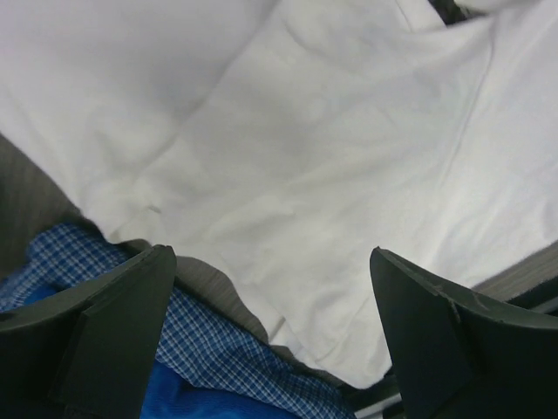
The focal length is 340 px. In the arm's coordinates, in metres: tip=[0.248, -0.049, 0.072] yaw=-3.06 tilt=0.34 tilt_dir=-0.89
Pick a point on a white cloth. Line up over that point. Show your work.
White cloth: at (340, 130)
Going straight down, the gripper lands at: (294, 182)
Gap right in the image ~ 0.024 m
Gap up in the image ~ 0.034 m
Image right, in the arm's axes = (cos(yaw), sin(yaw)) = (cos(-3.06), sin(-3.06)) = (-0.997, -0.082)
Image up, in the arm's axes = (-sin(yaw), cos(yaw)) = (0.082, -0.997)
Move = gap right * image right + gap up * image up = 0.024 * (-0.997, -0.082) + 0.034 * (0.082, -0.997) = (-0.021, -0.036) m
Goal = tip + move = (0.248, -0.049) + (-0.021, -0.036) = (0.227, -0.085) m
Length of the move = sqrt((-0.021)**2 + (-0.036)**2) = 0.042 m
Lined up already (within 0.02 m)? 0.042 >= 0.02, so no
